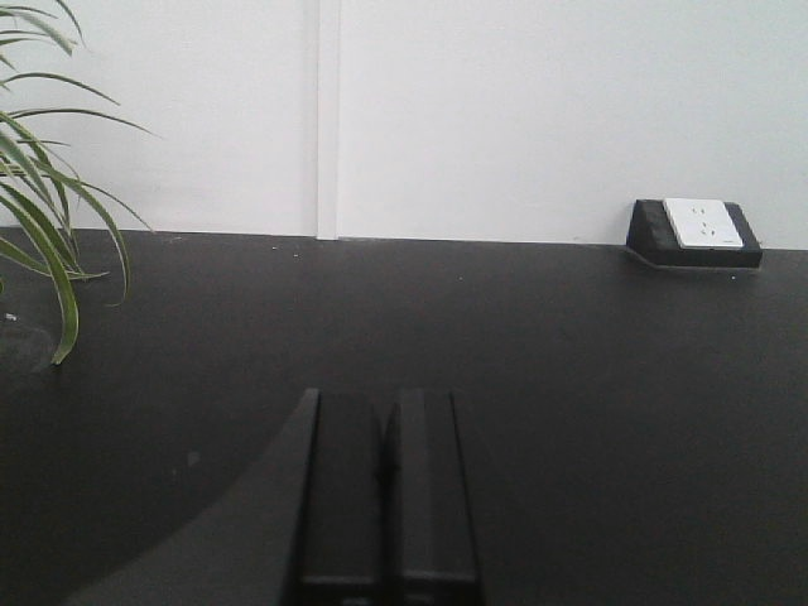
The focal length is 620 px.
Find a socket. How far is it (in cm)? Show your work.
Position in the image: (698, 229)
Opposite edges: (671, 224), (734, 224)
Span in the image = 734 - 671 = 63 px
True span ~ 8.9 cm
Depth = focal length * true span / span in the image = 620 * 8.9 / 63 = 87.6 cm
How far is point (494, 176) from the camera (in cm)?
85.3
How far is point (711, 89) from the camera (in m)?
0.833
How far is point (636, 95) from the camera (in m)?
0.829
